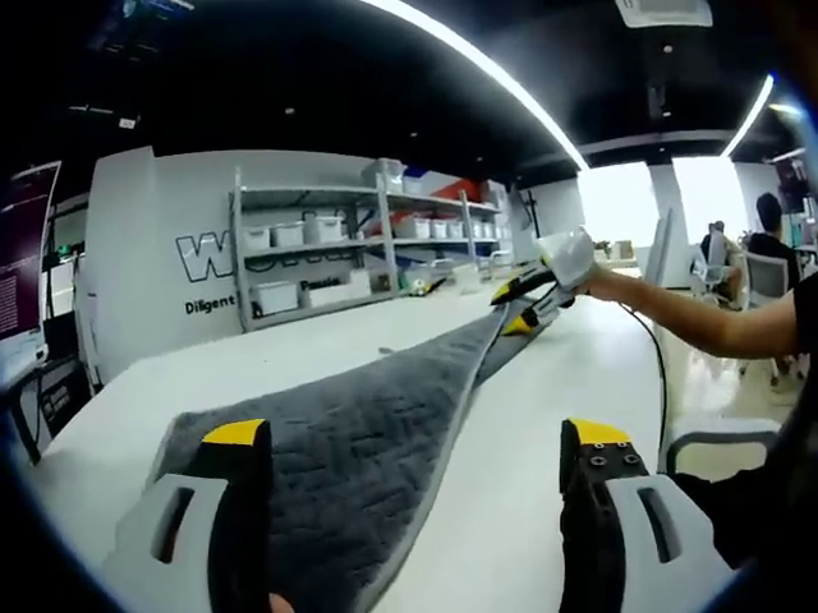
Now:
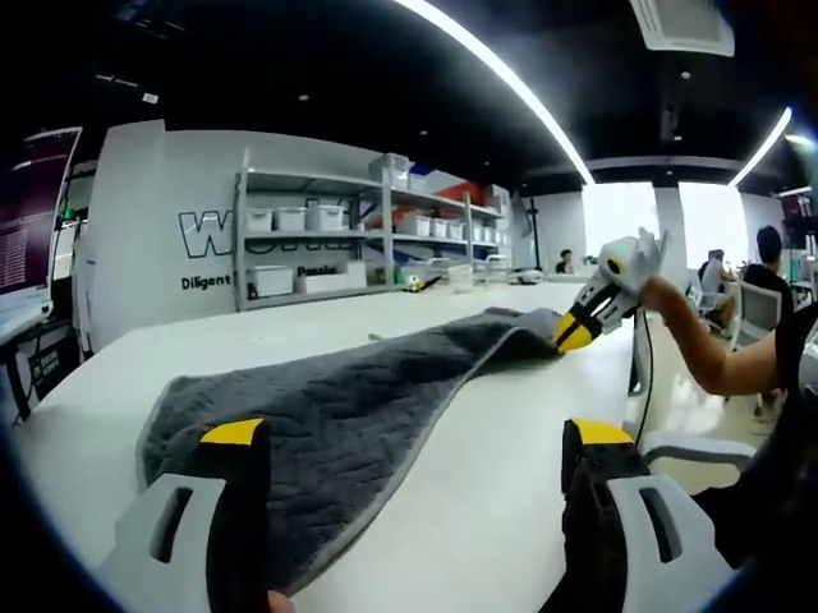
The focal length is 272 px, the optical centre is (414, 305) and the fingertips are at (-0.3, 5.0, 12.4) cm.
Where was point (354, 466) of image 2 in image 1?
[377, 498]
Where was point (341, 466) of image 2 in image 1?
[363, 500]
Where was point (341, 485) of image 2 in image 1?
[367, 521]
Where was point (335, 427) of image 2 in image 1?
[350, 455]
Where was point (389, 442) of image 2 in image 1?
[408, 467]
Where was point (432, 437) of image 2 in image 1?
[454, 455]
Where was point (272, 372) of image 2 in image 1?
[280, 400]
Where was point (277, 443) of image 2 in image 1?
[291, 481]
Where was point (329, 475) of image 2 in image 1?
[351, 511]
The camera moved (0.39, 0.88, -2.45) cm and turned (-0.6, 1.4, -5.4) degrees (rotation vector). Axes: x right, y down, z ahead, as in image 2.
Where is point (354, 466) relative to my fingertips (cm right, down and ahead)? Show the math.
In image 1: (377, 498)
Lens distortion: too large to triangulate
Depth by eye ≈ 14.2 cm
Right of the camera ≈ -3.6 cm
Down from the camera ≈ 9.9 cm
From the fingertips = (right, down, depth) − fingertips = (-3.6, 9.9, 14.2) − (-0.3, 5.0, 12.4) = (-3.3, 4.9, 1.8) cm
Would closing now pinch that exact spot? no
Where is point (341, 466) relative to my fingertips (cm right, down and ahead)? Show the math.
In image 1: (363, 500)
Lens distortion: too large to triangulate
Depth by eye ≈ 14.1 cm
Right of the camera ≈ -4.4 cm
Down from the camera ≈ 9.9 cm
From the fingertips = (right, down, depth) − fingertips = (-4.4, 9.9, 14.1) − (-0.3, 5.0, 12.4) = (-4.1, 4.9, 1.7) cm
Would closing now pinch that exact spot? no
